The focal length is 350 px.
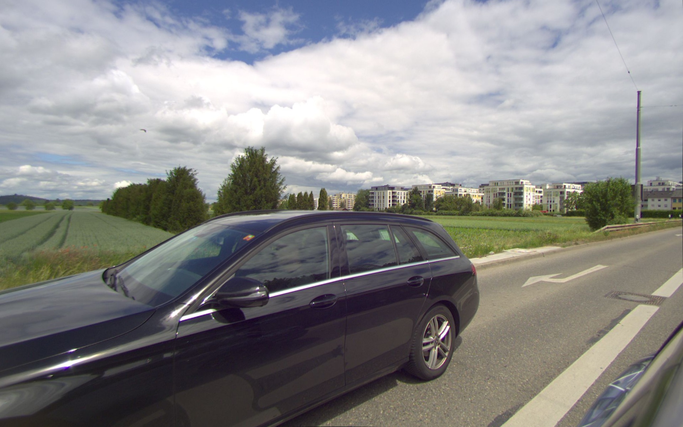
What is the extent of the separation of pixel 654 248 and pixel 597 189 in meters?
10.3

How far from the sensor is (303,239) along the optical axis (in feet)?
9.28

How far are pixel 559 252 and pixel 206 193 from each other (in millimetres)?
26319

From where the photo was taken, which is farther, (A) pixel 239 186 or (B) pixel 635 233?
(B) pixel 635 233

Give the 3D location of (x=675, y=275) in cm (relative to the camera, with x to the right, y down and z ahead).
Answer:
(790, 148, 825)

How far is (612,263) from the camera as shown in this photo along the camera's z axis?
32.8 ft

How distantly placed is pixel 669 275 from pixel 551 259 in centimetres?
273

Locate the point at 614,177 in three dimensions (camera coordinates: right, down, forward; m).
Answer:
(17.59, -1.98, 22.37)

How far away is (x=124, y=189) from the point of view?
201 feet

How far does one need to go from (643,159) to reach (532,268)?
90.0 ft

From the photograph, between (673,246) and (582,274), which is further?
(673,246)

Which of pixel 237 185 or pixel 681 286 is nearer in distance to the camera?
pixel 681 286

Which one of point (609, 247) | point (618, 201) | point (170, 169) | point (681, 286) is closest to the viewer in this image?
point (681, 286)

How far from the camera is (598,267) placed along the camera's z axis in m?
9.28

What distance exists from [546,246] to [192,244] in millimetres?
13365

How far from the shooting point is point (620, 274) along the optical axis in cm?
815

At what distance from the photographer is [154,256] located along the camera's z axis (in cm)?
305

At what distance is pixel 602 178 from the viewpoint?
23.3 m

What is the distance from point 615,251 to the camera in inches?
501

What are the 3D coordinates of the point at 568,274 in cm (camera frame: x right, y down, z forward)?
(537, 145, 817)

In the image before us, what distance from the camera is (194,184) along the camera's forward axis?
3034 cm

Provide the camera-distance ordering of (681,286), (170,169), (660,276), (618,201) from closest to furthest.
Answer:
(681,286), (660,276), (618,201), (170,169)

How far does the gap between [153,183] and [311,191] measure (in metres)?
22.3
